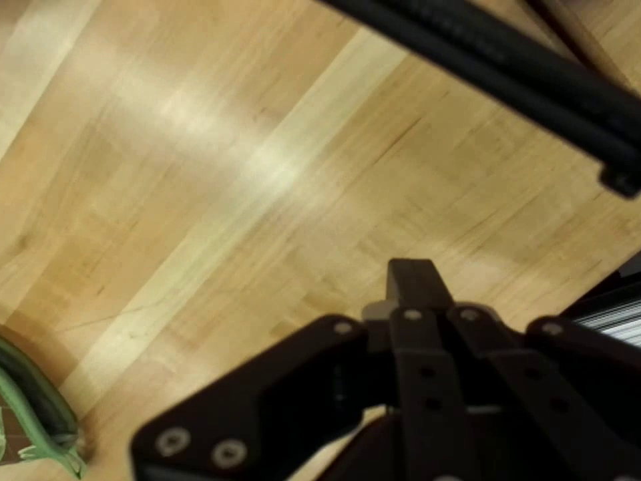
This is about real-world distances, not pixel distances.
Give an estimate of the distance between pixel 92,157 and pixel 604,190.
approximately 0.289 m
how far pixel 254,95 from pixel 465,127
approximately 0.115 m
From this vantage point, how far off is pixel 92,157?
approximately 0.279 m
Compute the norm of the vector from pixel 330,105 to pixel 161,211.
approximately 0.116 m
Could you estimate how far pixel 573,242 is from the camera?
approximately 0.286 m
